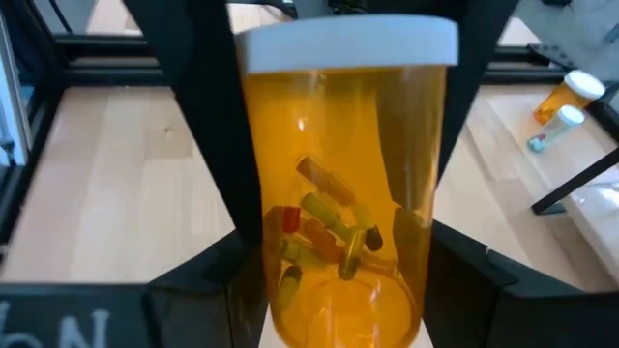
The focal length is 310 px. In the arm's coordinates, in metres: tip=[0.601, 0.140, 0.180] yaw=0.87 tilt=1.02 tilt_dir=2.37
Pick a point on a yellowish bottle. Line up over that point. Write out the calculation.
Yellowish bottle: pixel (344, 73)
Spot straight below the gripper: (338, 222)
Gap right in the picture ≈ -0.012 m
Gap up in the picture ≈ -0.007 m, after correcting for the viewing angle (in raw pixels, the point is above the landing spot)
Picture right, in the arm's axes = (cos(yaw), sin(yaw)) = (cos(0.87), sin(0.87)) = (0.645, 0.764)
Picture up, in the arm's axes = (-sin(yaw), cos(yaw)) = (-0.764, 0.645)
Move = gap right × picture right + gap up × picture up = -0.012 × (0.645, 0.764) + (-0.007) × (-0.764, 0.645) = (-0.002, -0.014) m
Goal = tip + move = (0.601, 0.140) + (-0.002, -0.014) = (0.599, 0.126) m
Length of the move = √((-0.002)² + (-0.014)²) = 0.014 m
Lined up already (within 0.02 m)? 0.014 < 0.02, so yes
